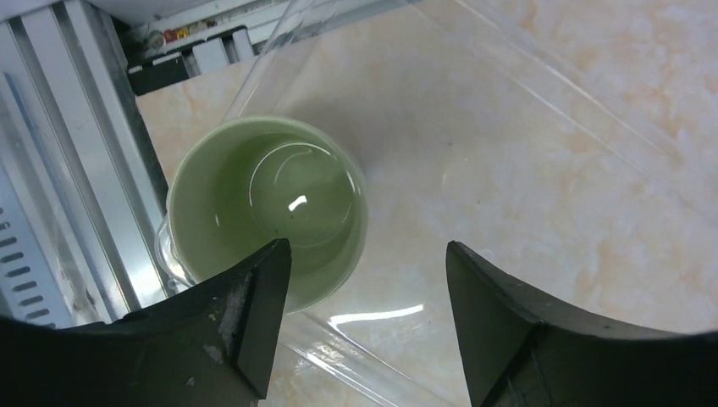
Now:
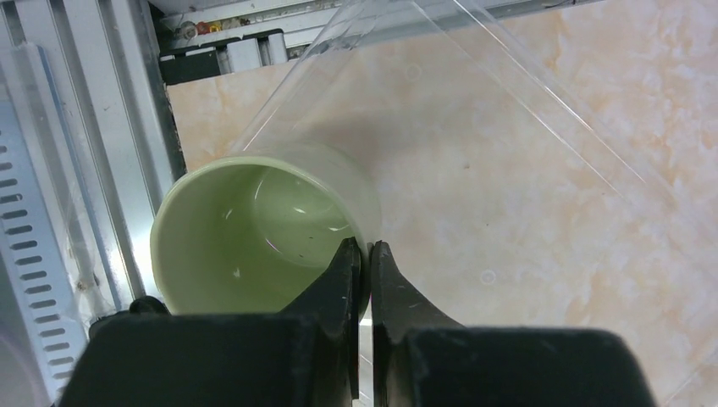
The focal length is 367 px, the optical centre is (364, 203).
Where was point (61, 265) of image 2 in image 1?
[56, 288]
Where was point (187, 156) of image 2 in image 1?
[164, 166]
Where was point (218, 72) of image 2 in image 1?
[186, 77]
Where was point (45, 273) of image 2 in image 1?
[41, 297]
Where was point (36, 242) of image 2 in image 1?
[29, 268]
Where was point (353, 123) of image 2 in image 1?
[326, 112]
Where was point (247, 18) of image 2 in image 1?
[213, 19]
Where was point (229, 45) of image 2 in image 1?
[194, 48]
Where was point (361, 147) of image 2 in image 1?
[338, 136]
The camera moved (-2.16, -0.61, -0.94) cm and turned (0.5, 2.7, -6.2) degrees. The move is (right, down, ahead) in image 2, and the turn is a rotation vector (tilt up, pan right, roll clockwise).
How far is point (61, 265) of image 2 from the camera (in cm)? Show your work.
Same point in image 1: (56, 288)
Lens distortion: small
With the camera's turn undone = (56, 288) rotated by (-0.5, -2.7, 6.2) degrees = (17, 259)
Disparity in x = 17 - 61 = -44 px
Pixels from centre = 17 - 364 = -347 px
Depth = (focal length * move right - pixels from centre * move ahead) / disparity = (367 * (-2.16) - (-347) * (-0.94)) / (-44) = (-792.72 - 326.18) / (-44) = -1118.9 / (-44) = 25.4 cm
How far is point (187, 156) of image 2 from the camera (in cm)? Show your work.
Same point in image 1: (164, 166)
Lens distortion: small
With the camera's turn undone = (164, 166) rotated by (-0.5, -2.7, 6.2) degrees = (146, 145)
Disparity in x = 146 - 187 = -41 px
Pixels from centre = 146 - 364 = -218 px
Depth = (focal length * move right - pixels from centre * move ahead) / disparity = (367 * (-2.16) - (-218) * (-0.94)) / (-41) = (-792.72 - 204.92) / (-41) = -997.64 / (-41) = 24.3 cm
